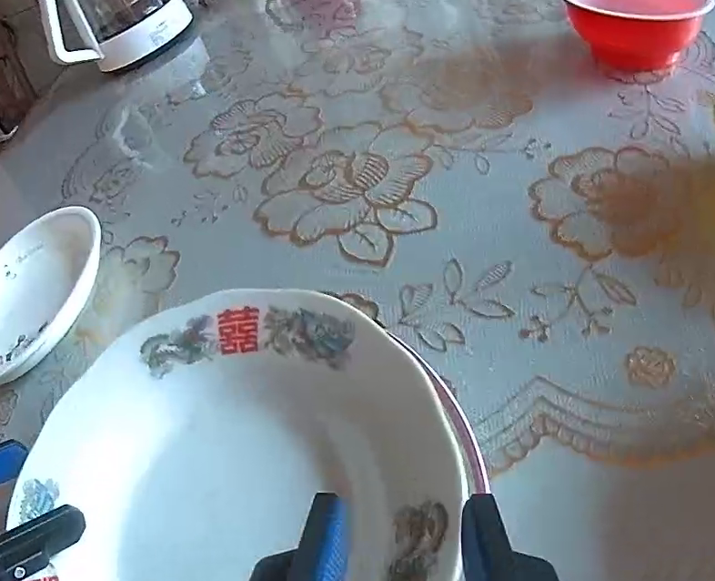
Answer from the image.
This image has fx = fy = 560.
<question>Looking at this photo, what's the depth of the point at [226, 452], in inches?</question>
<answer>9.0</answer>
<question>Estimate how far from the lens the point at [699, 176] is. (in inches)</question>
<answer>10.4</answer>
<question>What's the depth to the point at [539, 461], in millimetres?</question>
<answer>197</answer>
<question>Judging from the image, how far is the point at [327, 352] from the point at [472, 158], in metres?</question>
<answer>0.164</answer>
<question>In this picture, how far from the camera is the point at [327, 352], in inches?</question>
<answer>8.6</answer>
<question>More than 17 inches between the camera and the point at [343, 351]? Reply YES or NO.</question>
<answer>NO</answer>
